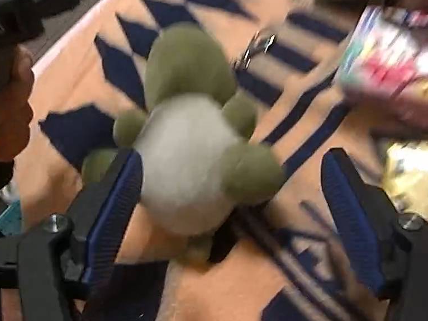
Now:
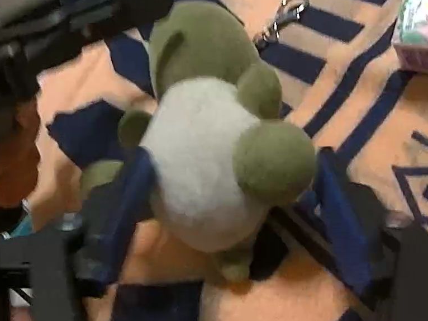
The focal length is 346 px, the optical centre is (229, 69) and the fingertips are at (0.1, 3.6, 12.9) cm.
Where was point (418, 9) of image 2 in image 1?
[358, 54]
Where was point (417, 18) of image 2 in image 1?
[356, 62]
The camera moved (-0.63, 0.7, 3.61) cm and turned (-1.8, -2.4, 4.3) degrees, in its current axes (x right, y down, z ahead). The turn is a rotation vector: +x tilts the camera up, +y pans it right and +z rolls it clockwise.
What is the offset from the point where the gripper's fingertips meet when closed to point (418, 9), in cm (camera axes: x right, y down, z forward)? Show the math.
Match in image 1: (358, 54)
Lens distortion: too large to triangulate
Estimated depth ≈ 12.2 cm
Right of the camera ≈ 7.5 cm
Down from the camera ≈ -2.4 cm
From the fingertips = (right, down, depth) - fingertips = (7.5, -2.4, 12.2) - (0.1, 3.6, 12.9) = (7.4, -6.0, -0.7) cm
Between the fingers? no
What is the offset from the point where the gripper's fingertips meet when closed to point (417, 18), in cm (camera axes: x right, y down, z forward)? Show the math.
Match in image 1: (356, 62)
Lens distortion: too large to triangulate
Estimated depth ≈ 12.1 cm
Right of the camera ≈ 7.4 cm
Down from the camera ≈ -2.0 cm
From the fingertips = (right, down, depth) - fingertips = (7.4, -2.0, 12.1) - (0.1, 3.6, 12.9) = (7.3, -5.6, -0.8) cm
Between the fingers? no
